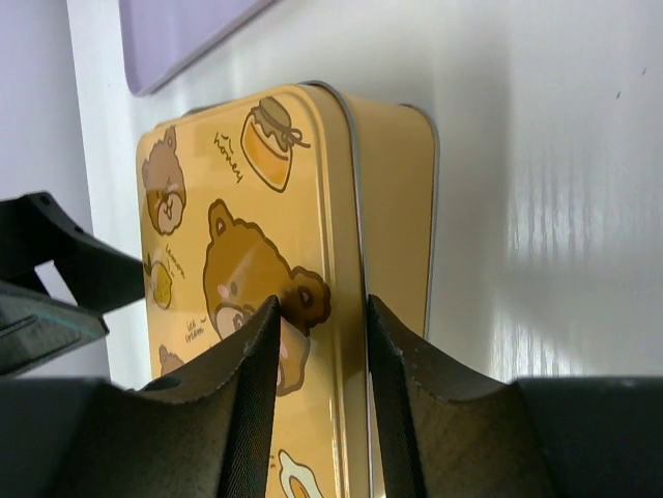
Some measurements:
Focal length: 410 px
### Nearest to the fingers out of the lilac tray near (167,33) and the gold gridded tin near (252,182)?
gold gridded tin

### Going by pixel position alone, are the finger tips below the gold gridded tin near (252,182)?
yes

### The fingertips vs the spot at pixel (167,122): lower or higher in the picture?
lower

